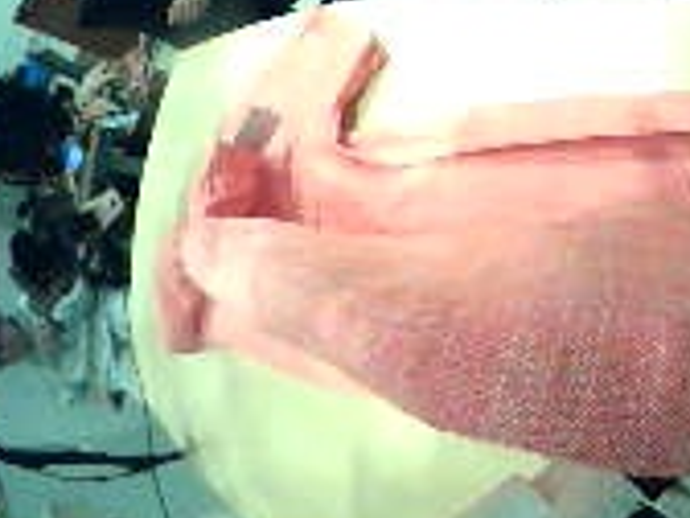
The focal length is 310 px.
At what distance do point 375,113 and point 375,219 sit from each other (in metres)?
0.088

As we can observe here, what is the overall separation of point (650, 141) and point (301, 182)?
0.273m

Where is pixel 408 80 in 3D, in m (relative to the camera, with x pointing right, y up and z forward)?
(0.043, 0.139, 0.215)

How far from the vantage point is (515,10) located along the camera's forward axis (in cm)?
15.4

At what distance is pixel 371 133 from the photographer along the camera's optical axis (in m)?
0.239

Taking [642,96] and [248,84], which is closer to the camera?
[642,96]

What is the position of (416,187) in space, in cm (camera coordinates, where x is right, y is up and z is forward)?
(4.8, 4.9, 20.8)

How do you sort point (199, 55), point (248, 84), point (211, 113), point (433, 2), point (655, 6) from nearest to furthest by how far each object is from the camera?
point (655, 6), point (433, 2), point (248, 84), point (211, 113), point (199, 55)

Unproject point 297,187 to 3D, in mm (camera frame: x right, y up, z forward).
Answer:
(-45, 63, 287)

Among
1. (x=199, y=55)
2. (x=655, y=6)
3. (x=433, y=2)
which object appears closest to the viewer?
(x=655, y=6)

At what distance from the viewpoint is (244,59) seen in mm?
380

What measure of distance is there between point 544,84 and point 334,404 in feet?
1.013

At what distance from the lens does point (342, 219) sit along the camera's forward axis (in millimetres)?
256

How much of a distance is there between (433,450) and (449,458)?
14 millimetres

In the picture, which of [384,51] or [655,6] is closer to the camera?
[655,6]

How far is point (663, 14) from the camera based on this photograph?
84 mm

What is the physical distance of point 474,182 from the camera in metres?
0.182

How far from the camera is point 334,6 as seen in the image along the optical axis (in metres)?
0.273

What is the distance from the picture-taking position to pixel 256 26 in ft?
1.230

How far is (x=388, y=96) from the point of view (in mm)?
228

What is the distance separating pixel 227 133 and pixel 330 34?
0.184 meters

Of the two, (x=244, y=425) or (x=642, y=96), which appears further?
(x=244, y=425)

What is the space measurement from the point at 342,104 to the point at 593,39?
20.9cm
